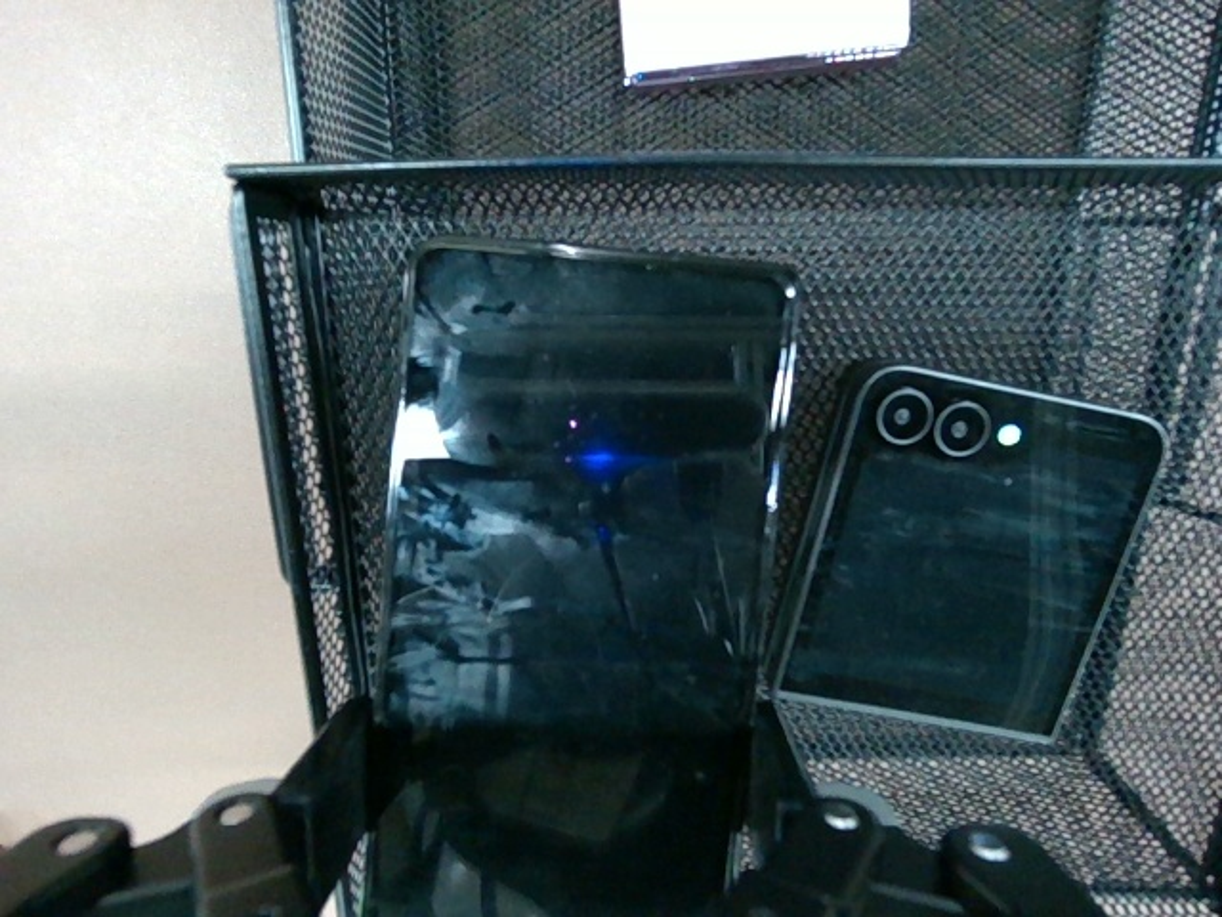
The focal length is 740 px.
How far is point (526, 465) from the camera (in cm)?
13.5
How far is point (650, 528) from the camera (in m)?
0.136
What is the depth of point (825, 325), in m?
0.219
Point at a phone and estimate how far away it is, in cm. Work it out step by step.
Pixel: (978, 507)
Edges: (931, 721), (1004, 387)
Size in the image = √((1004 - 931)² + (721 - 387)²) = 342 px
Physical size ≈ 8.1 cm
Distance from the camera = focal length · physical size / size in the image = 740 · 8.1 / 342 = 17.5 cm
